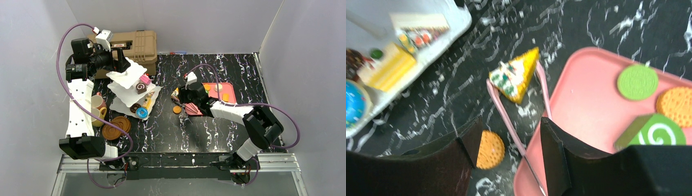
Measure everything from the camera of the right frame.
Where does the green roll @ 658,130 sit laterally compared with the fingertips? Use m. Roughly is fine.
0.15 to the right
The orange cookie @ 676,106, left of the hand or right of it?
right
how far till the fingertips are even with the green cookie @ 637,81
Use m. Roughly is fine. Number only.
0.07
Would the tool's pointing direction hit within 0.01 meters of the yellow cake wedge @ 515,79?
nope
